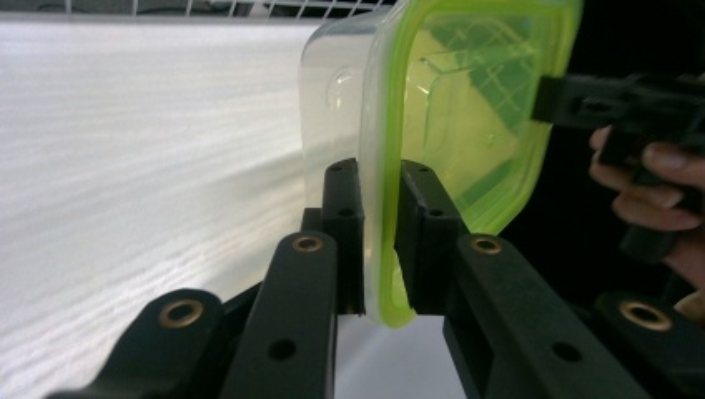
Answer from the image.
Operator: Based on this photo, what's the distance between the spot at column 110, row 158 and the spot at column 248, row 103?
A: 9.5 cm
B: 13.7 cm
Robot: B: 13.7 cm
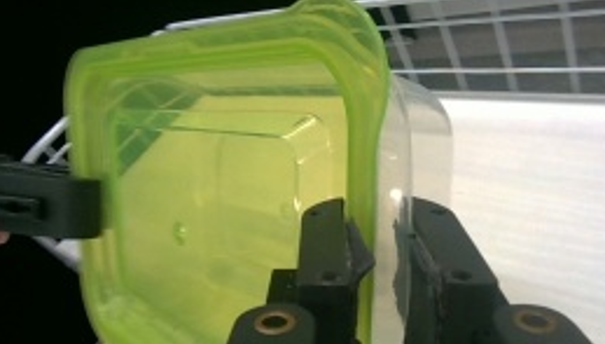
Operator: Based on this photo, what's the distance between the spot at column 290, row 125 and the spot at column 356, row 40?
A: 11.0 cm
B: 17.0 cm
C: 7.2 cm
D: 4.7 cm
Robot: C: 7.2 cm
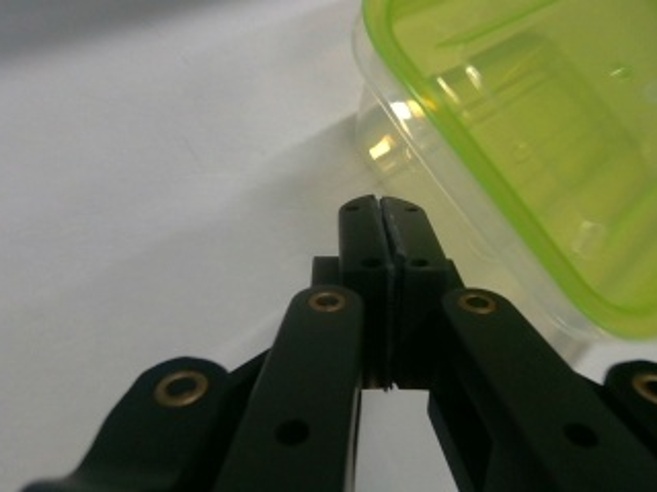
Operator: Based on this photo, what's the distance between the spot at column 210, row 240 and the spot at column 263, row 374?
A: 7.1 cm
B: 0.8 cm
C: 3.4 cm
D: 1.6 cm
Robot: A: 7.1 cm
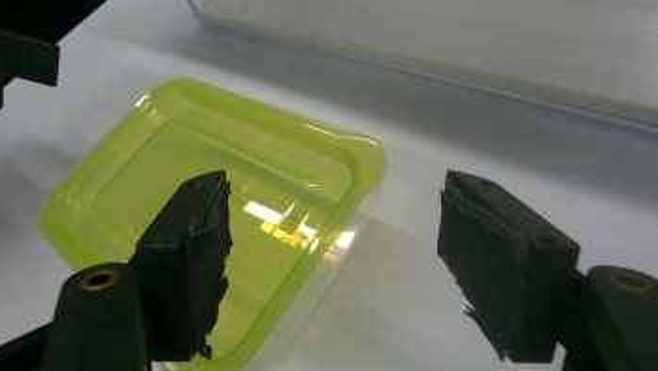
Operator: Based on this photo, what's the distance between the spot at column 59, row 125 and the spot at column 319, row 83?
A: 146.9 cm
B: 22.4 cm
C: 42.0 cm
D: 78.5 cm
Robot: B: 22.4 cm
